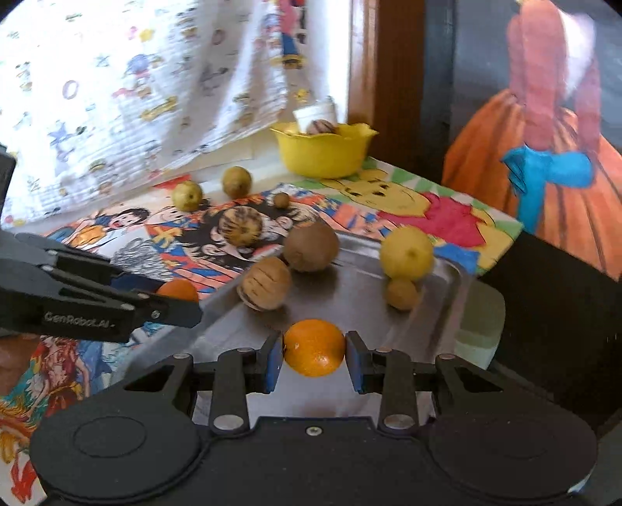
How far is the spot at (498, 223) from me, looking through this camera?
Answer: 41.7 cm
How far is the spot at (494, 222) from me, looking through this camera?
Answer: 42.1 cm
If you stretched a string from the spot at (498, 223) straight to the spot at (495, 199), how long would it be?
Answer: 29.8 cm
